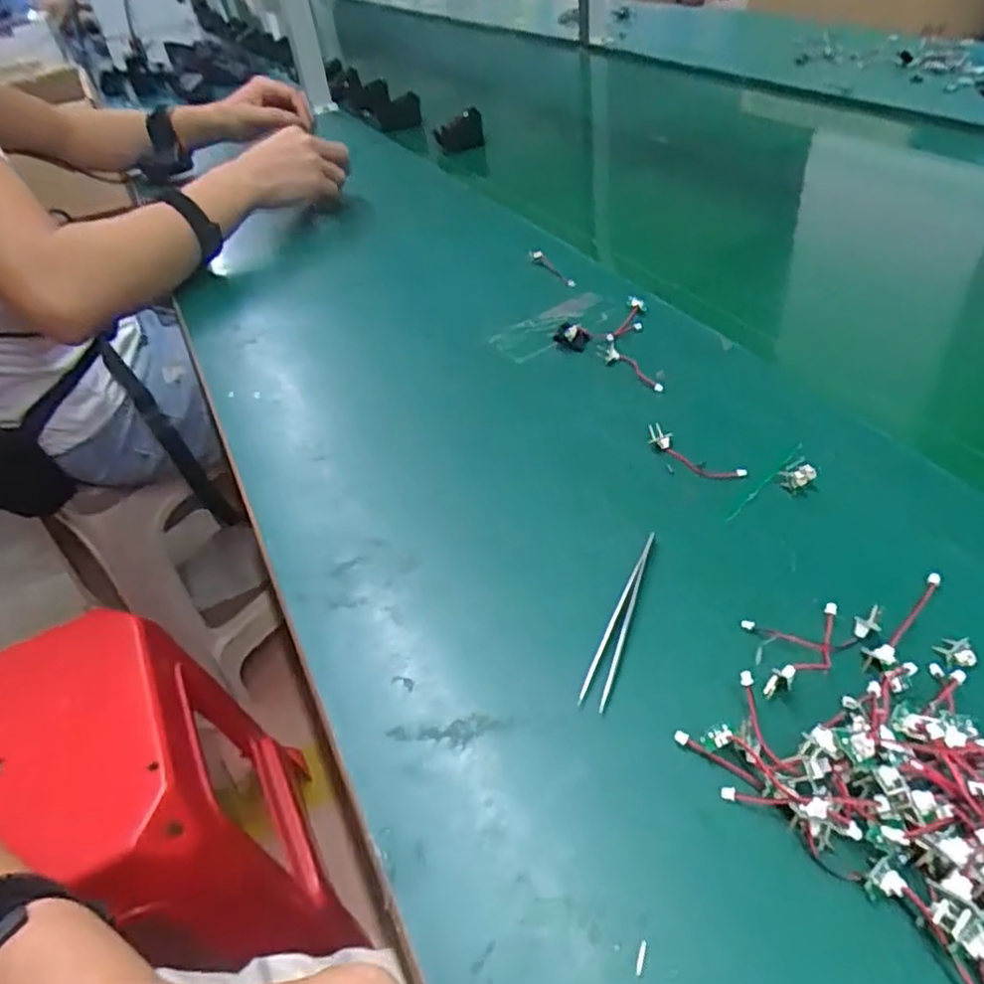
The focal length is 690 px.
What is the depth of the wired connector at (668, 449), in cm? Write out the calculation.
Opposite edges: (647, 427), (746, 478)
Real span ≈ 6.6 cm
Span in pixels = √((746 − 647)² + (478 − 427)²) = 111 px
Depth = focal length × real span ÷ span in pixels = 690 × 6.6 ÷ 111 = 41.0 cm
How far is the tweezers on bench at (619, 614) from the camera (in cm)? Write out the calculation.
Opposite edges: (654, 542), (598, 706)
Real span ≈ 8.2 cm
Span in pixels = √((654 − 598)² + (706 − 542)²) = 173 px
Depth = focal length × real span ÷ span in pixels = 690 × 8.2 ÷ 173 = 32.7 cm
